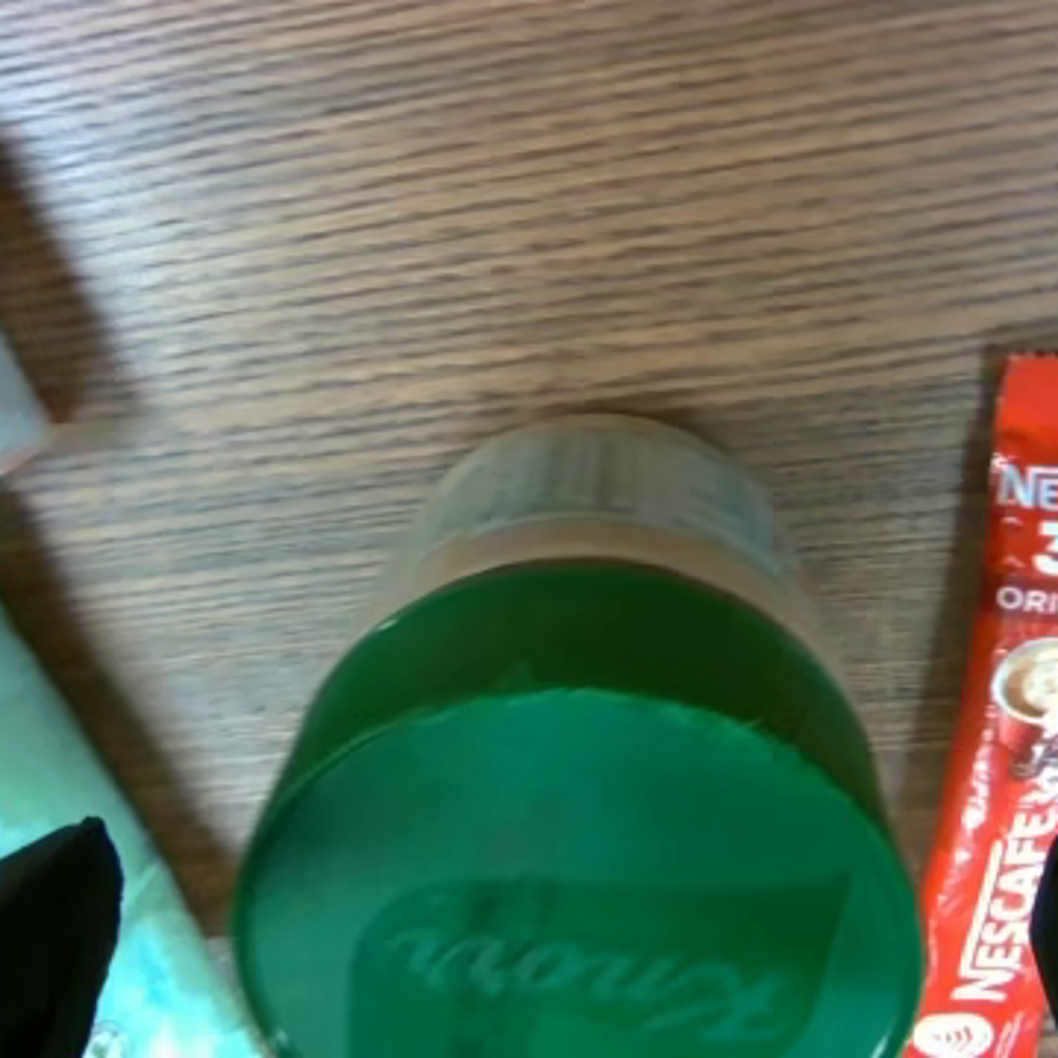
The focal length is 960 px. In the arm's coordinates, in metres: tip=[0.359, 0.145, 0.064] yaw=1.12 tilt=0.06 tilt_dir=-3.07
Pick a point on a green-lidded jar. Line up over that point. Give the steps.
Green-lidded jar: at (574, 871)
Where the gripper would land: (573, 875)
Error right in the image ≈ 0.001 m
Error up in the image ≈ 0.013 m
Image right, in the arm's axes = (cos(yaw), sin(yaw)) = (cos(1.12), sin(1.12)) = (0.436, 0.900)
Image up, in the arm's axes = (-sin(yaw), cos(yaw)) = (-0.900, 0.436)
Move = error right × image right + error up × image up = 0.001 × (0.436, 0.900) + 0.013 × (-0.900, 0.436) = (-0.011, 0.007) m
Target = tip + move = (0.359, 0.145) + (-0.011, 0.007) = (0.348, 0.152) m
Length of the move = √((-0.011)² + 0.007²) = 0.013 m
Lined up before moving (within 0.02 m)? 0.013 < 0.02, so yes
